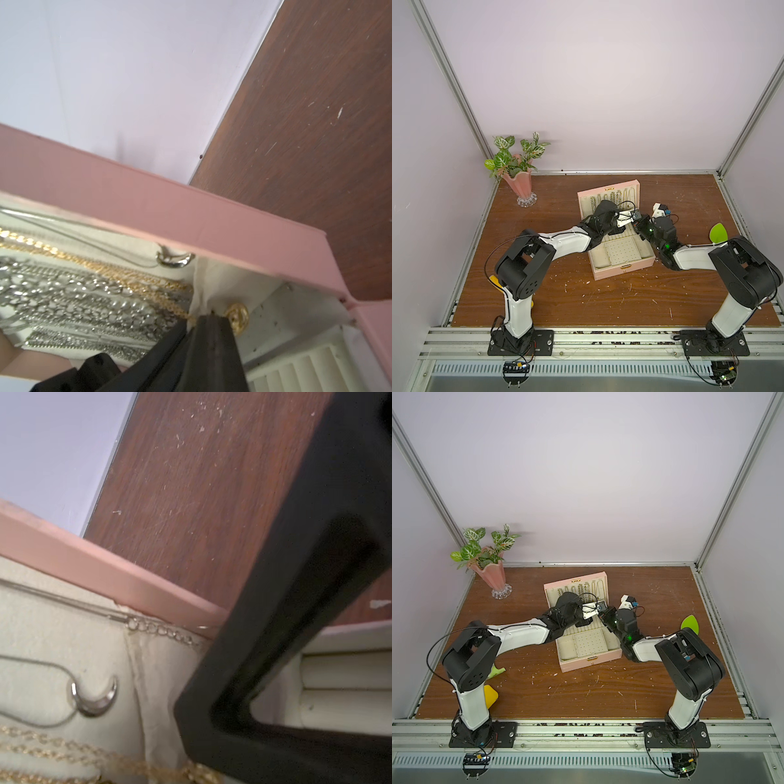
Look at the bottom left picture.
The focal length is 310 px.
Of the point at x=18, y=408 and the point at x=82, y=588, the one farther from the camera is the point at x=18, y=408.
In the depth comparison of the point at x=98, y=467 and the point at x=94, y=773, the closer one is the point at x=94, y=773.
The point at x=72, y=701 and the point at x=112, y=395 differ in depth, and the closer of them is the point at x=72, y=701.
